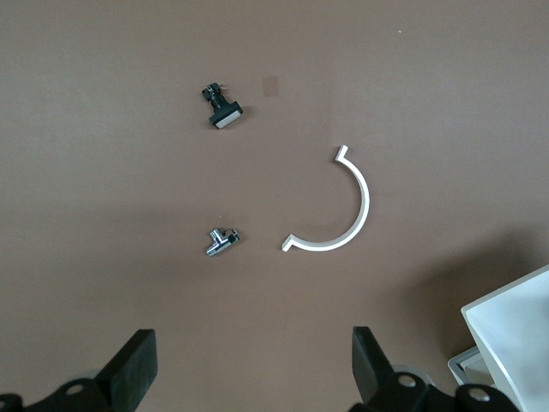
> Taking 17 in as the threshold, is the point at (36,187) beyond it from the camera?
Yes
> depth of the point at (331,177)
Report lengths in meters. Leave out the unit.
0.541
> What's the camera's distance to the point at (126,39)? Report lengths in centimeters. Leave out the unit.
51.1
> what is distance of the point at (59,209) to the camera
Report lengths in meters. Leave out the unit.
0.553
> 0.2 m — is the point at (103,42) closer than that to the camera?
No
